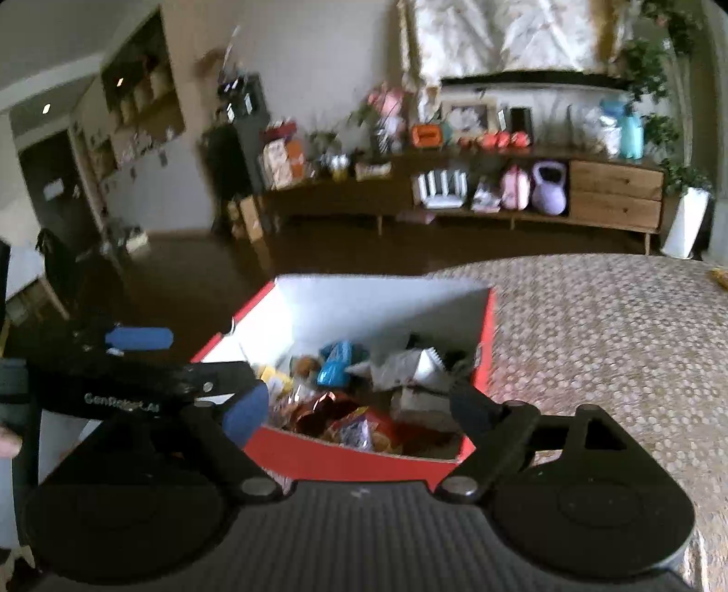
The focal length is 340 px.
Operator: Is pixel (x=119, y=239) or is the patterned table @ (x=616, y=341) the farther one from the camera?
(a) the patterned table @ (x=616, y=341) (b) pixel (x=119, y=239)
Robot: b
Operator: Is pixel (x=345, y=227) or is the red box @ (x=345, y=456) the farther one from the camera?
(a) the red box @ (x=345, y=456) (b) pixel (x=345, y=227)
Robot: b
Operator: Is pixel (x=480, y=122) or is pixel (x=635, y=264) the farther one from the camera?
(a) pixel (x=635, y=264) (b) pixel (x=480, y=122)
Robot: b
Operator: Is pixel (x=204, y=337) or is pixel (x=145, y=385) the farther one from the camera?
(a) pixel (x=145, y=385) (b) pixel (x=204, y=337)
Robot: b
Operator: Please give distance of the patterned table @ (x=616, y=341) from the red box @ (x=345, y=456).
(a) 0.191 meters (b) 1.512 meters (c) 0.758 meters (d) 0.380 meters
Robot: d
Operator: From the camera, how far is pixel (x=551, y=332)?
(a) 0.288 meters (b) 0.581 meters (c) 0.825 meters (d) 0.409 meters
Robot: d
